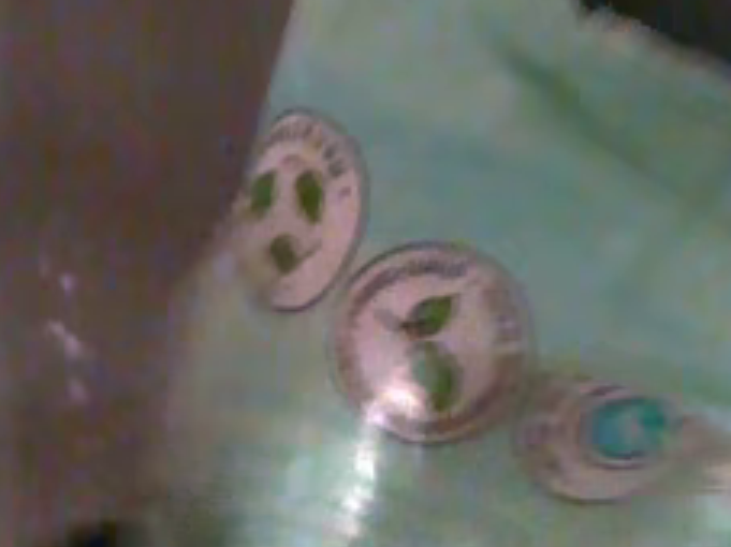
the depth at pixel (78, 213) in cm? 14.1
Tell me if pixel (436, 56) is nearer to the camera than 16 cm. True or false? true
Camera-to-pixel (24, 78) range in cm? 13.8
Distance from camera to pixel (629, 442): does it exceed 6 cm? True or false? true
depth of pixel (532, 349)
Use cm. 7.7
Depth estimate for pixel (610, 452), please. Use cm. 7.8
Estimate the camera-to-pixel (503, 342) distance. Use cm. 7.7
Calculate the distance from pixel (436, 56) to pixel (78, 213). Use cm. 7.3
